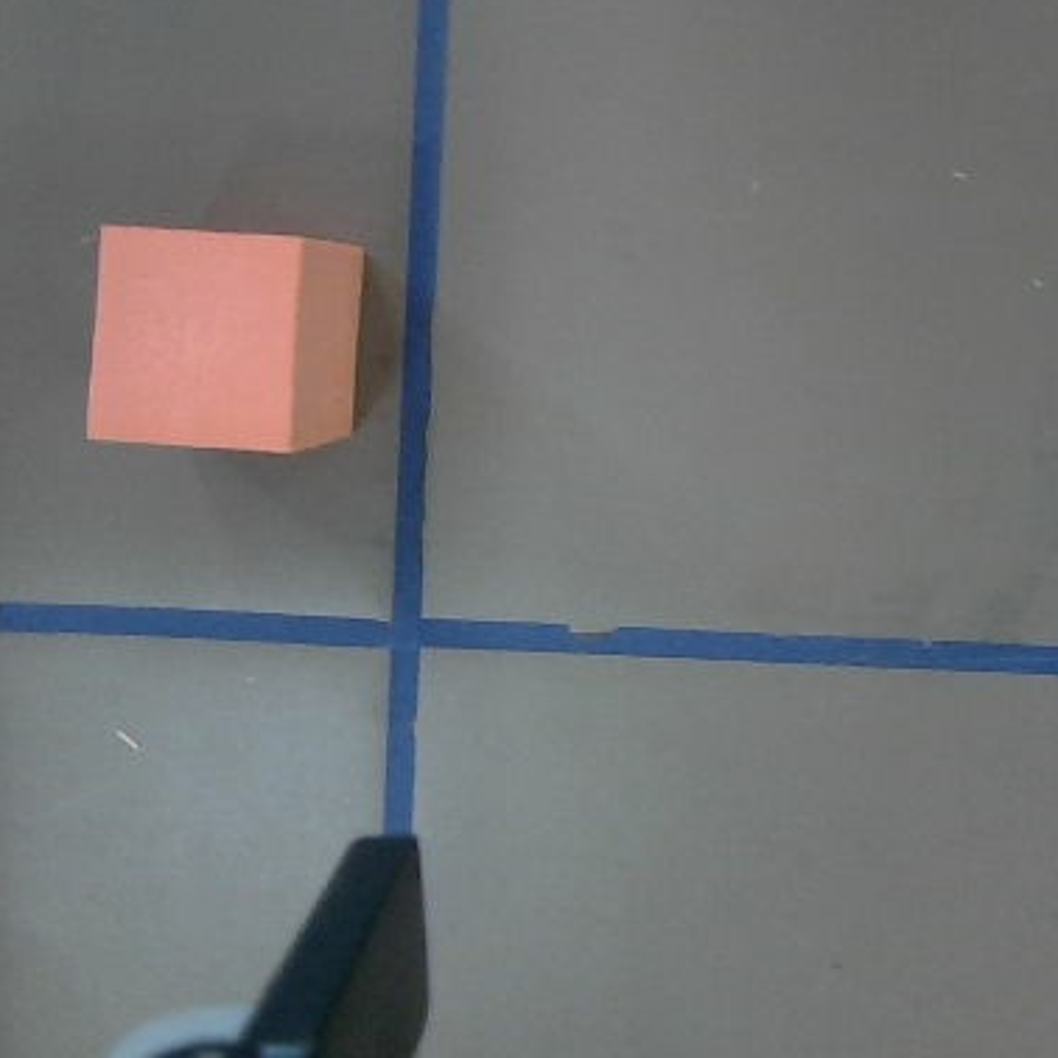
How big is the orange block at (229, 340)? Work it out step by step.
Actual size ~ 7.9 cm
Edges: (95, 333), (358, 348)
Size in pixels = sqrt((358 - 95)**2 + (348 - 333)**2) = 263 px
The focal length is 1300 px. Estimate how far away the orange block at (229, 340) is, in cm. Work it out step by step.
Depth = focal length * actual size / size in pixels = 1300 * 7.9 / 263 = 39.0 cm
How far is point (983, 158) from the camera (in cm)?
42.5
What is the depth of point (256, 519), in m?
0.436
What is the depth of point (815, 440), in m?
0.432
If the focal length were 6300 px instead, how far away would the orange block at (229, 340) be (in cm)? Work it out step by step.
Depth = focal length * actual size / size in pixels = 6300 * 7.9 / 263 = 189.2 cm
